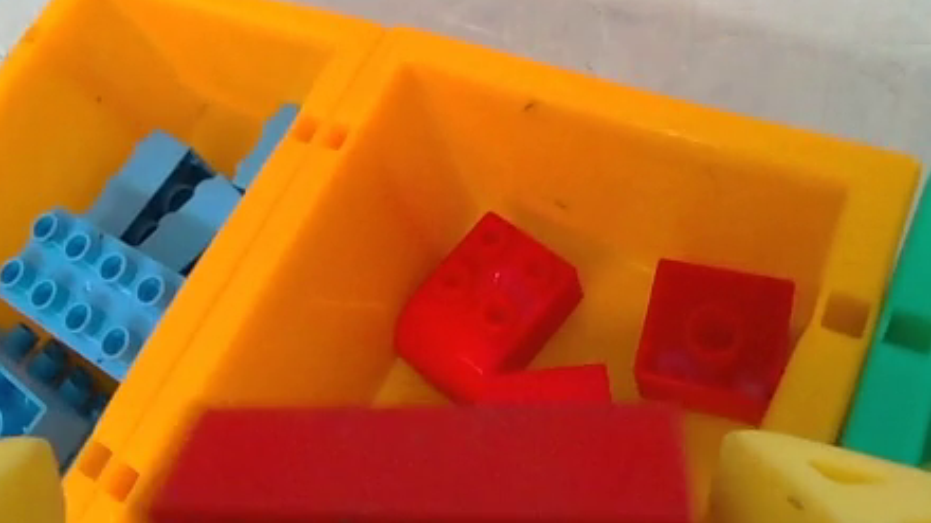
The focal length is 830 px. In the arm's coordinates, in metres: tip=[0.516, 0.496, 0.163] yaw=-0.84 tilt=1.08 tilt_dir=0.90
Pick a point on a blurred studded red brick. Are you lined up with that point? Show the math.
Blurred studded red brick: pixel (424, 502)
Going straight down, the gripper lands at: (400, 492)
Gap right in the image ≈ 0.003 m
Gap up in the image ≈ -0.001 m
Image right, in the arm's axes = (cos(yaw), sin(yaw)) = (cos(-0.84), sin(-0.84)) = (0.667, -0.745)
Image up, in the arm's axes = (-sin(yaw), cos(yaw)) = (0.745, 0.667)
Move = gap right × image right + gap up × image up = 0.003 × (0.667, -0.745) + (-0.001) × (0.745, 0.667) = (0.001, -0.003) m
Goal = tip + move = (0.516, 0.496) + (0.001, -0.003) = (0.517, 0.493) m
Length of the move = √(0.001² + (-0.003)²) = 0.003 m
Lined up (within 0.02 m)? 0.003 < 0.02, so yes
